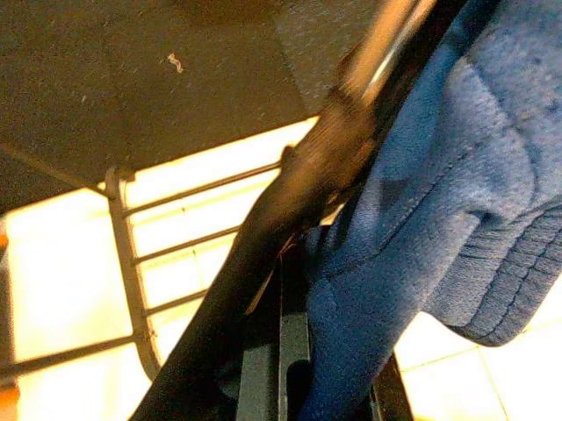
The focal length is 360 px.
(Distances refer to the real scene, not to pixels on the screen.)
The distance from pixel column 280, row 191 to pixel column 336, row 154 is 1.4 cm.
From the viewpoint of this photo, pixel column 287, row 381 is 6.5 cm away.
Of pixel column 280, row 191 and pixel column 205, row 188, the more remote from the camera is pixel column 205, row 188.
The camera's distance to pixel column 32, row 253 comes out to 81.3 cm.
Looking at pixel column 216, row 185 and pixel column 336, row 154, the camera sits closer to pixel column 336, row 154.
